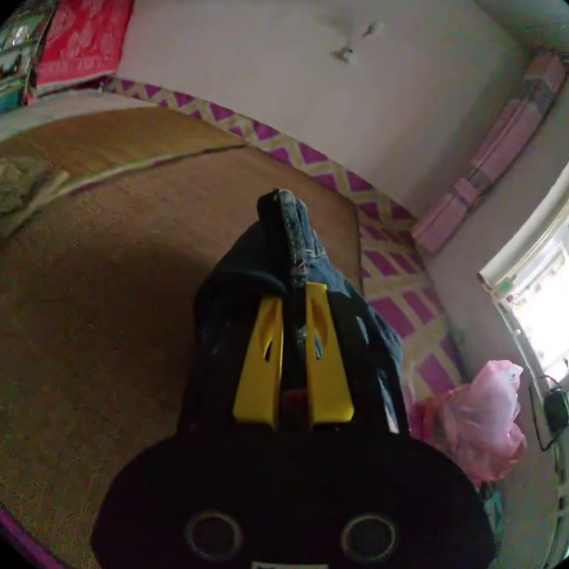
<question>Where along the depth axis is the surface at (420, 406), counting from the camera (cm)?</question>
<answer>roughly 48.7 cm</answer>
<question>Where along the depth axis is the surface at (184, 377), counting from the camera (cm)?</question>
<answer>roughly 32.9 cm</answer>
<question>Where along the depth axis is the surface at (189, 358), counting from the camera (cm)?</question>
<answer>roughly 35.6 cm</answer>
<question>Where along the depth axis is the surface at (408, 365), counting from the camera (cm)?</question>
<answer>roughly 58.6 cm</answer>
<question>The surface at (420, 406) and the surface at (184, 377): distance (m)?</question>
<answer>roughly 0.609 m</answer>
